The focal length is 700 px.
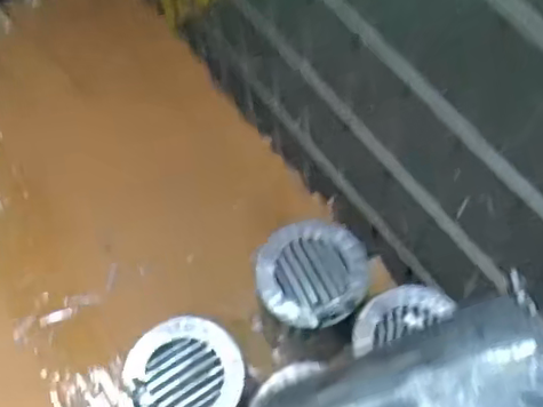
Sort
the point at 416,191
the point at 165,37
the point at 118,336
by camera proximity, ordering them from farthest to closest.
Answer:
the point at 165,37, the point at 118,336, the point at 416,191

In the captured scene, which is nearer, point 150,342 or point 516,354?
point 516,354

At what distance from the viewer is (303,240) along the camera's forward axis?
0.56 m

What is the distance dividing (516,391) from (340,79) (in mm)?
321

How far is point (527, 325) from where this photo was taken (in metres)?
0.24

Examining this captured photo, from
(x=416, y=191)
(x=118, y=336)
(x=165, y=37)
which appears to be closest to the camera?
(x=416, y=191)

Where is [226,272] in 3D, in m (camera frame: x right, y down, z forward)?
(-0.042, 0.065, 0.660)

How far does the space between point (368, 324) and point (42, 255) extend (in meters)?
0.34

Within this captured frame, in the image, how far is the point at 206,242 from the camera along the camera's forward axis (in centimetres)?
67.9

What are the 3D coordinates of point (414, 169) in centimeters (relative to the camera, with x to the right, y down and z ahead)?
(9.9, -2.3, 48.9)

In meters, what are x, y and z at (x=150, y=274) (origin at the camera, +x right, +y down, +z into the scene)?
(-0.116, 0.068, 0.672)

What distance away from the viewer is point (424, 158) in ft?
1.53

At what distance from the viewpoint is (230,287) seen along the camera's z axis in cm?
65.2

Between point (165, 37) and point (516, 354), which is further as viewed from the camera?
point (165, 37)

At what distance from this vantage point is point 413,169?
19.32 inches

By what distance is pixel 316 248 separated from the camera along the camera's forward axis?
55.9cm

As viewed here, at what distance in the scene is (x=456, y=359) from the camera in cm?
24.5

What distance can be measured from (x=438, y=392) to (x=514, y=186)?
17.9 cm

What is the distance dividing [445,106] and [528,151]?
0.06 meters

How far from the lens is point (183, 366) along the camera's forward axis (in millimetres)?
520

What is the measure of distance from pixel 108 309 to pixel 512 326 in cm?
48.4

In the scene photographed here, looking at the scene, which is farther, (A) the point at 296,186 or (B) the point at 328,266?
(A) the point at 296,186
